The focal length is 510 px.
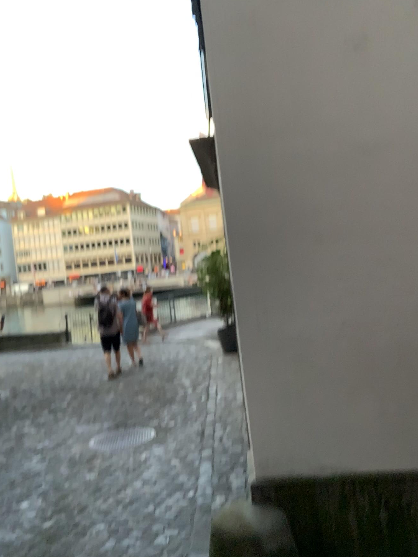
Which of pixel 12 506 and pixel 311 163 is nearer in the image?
pixel 311 163

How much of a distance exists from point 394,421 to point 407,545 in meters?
0.55

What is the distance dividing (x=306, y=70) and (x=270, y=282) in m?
0.99

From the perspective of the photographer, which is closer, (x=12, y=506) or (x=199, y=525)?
(x=199, y=525)

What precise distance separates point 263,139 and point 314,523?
1.80m

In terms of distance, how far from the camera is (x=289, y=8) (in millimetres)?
2333

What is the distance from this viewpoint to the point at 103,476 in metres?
4.42

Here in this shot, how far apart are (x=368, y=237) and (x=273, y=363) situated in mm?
733

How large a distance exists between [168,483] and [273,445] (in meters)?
2.11

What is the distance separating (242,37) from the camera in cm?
237

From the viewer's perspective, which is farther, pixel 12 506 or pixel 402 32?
pixel 12 506

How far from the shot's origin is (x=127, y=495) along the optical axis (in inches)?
158

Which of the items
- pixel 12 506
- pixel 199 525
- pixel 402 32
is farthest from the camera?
pixel 12 506

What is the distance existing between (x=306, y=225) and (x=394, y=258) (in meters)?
0.43

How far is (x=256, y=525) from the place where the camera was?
88.2 inches

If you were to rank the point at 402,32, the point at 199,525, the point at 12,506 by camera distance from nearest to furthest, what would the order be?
the point at 402,32 → the point at 199,525 → the point at 12,506

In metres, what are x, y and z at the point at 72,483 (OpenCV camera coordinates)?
(-1.12, 1.68, 4.28)

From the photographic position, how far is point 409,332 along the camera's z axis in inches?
91.8

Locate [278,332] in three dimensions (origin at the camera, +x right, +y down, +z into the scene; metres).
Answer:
(0.32, 0.25, 2.41)

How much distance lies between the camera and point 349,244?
7.69ft

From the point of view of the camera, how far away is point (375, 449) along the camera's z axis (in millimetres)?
2368

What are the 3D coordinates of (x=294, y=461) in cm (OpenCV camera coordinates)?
(40, 86, 242)

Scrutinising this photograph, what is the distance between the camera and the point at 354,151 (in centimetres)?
231
